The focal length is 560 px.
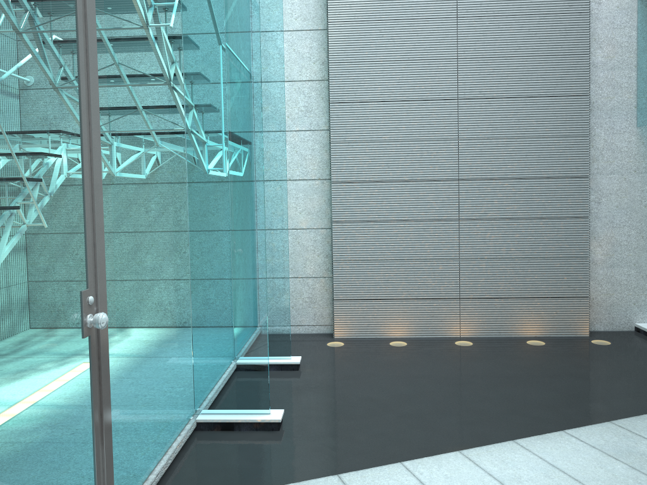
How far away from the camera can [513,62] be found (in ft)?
14.1

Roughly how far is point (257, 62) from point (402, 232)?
2.12 m

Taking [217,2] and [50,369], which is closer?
[50,369]

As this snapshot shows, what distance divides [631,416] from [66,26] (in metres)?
3.00

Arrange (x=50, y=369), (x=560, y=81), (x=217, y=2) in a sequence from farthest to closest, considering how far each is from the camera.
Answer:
(x=560, y=81), (x=217, y=2), (x=50, y=369)

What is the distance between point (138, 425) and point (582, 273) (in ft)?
11.6

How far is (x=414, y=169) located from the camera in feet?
14.3

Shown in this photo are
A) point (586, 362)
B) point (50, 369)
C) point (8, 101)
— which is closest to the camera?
point (8, 101)

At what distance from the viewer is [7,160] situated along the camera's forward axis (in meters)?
1.32

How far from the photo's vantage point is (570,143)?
4291 mm

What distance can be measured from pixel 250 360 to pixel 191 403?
0.36m

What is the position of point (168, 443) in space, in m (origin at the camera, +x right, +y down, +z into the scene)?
(-0.66, 0.94, 2.40)

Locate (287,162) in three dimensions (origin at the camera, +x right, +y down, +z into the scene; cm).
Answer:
(-29, -50, 460)

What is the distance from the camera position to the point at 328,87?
4.55 m

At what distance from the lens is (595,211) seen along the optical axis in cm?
449

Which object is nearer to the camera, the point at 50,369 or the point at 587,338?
the point at 50,369

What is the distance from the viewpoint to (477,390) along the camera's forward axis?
10.6 feet

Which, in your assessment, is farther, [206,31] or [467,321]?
[467,321]

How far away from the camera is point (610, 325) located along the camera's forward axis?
14.9 ft

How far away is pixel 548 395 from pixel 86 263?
8.43 ft

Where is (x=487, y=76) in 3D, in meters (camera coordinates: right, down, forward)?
(1.26, -1.13, 4.31)

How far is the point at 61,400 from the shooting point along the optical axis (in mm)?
1546

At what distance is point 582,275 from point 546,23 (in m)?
1.96
